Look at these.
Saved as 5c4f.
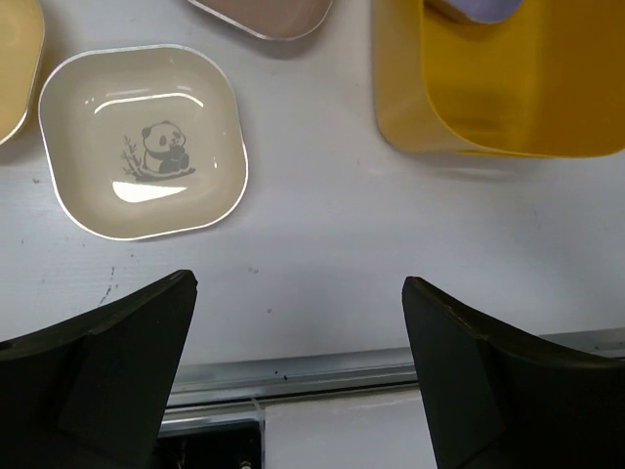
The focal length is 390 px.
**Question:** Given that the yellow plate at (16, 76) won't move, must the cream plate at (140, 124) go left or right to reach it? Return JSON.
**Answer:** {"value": "left"}

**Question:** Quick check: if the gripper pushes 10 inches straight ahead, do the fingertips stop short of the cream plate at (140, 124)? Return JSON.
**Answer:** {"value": false}

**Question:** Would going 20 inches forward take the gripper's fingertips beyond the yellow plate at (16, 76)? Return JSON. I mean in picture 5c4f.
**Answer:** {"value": true}

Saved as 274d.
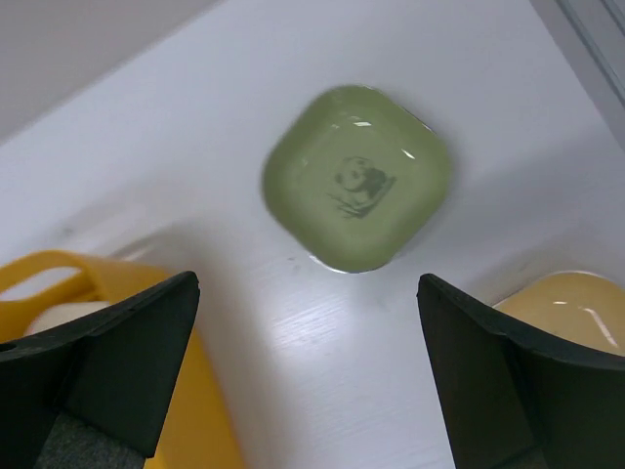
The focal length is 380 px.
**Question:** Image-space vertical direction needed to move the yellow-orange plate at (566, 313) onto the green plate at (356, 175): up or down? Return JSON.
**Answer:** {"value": "up"}

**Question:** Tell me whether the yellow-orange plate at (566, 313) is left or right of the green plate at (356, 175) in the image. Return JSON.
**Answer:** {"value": "right"}

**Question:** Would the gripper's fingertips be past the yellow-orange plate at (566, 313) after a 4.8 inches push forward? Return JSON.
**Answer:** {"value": true}

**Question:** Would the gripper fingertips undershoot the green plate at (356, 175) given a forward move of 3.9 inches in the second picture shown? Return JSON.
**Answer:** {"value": true}

